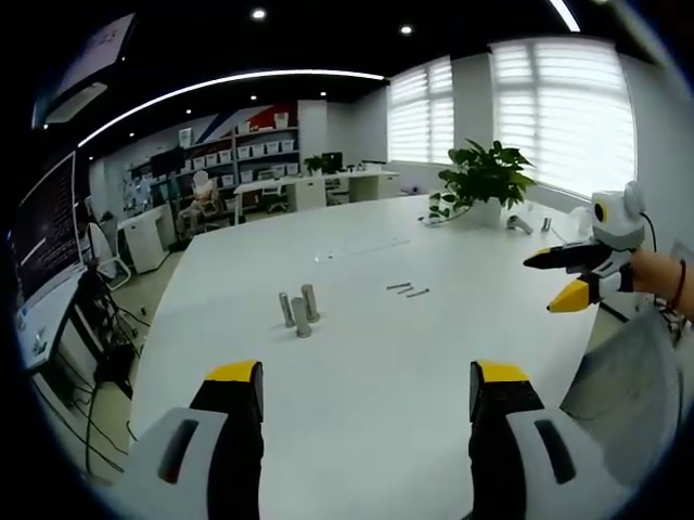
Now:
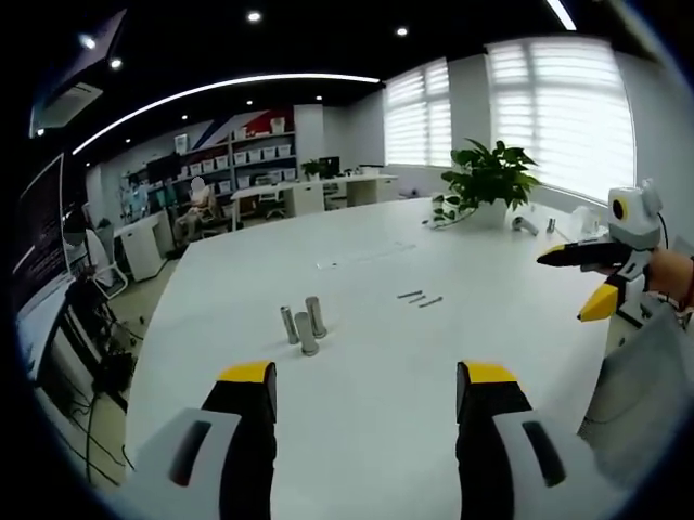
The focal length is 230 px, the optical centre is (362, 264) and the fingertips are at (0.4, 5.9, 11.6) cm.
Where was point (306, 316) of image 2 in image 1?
[301, 302]
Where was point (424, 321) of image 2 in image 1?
[413, 311]
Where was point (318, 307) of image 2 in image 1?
[312, 293]
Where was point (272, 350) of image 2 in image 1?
[270, 332]
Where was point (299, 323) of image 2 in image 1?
[295, 308]
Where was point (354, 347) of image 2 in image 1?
[344, 331]
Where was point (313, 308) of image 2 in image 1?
[308, 294]
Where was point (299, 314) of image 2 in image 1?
[295, 299]
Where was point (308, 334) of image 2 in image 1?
[303, 318]
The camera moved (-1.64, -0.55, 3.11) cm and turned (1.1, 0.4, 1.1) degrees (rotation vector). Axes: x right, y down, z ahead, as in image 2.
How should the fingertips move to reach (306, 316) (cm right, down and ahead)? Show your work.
Same point in image 1: (301, 302)
Lens distortion: small
With the camera's turn undone = (301, 302) rotated by (-1.1, -0.4, -1.1) degrees = (300, 308)
Shift in y = 308 - 316 = -8 px, too small to triangulate
Depth ≈ 28.5 cm
Right of the camera ≈ -7.3 cm
Down from the camera ≈ 6.8 cm
Offset = (right, down, depth) - fingertips = (-7.3, 6.8, 28.5) - (0.4, 5.9, 11.6) = (-7.7, 0.9, 16.9) cm
If I closed now, would that point be between the fingertips? no
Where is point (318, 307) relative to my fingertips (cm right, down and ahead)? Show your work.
Same point in image 1: (312, 293)
Lens distortion: small
With the camera's turn undone = (312, 293) rotated by (-1.1, -0.4, -1.1) degrees = (311, 299)
Shift in y = 299 - 307 = -8 px, too small to triangulate
Depth ≈ 32.0 cm
Right of the camera ≈ -6.4 cm
Down from the camera ≈ 6.1 cm
Offset = (right, down, depth) - fingertips = (-6.4, 6.1, 32.0) - (0.4, 5.9, 11.6) = (-6.8, 0.2, 20.4) cm
If I closed now, would that point be between the fingertips? no
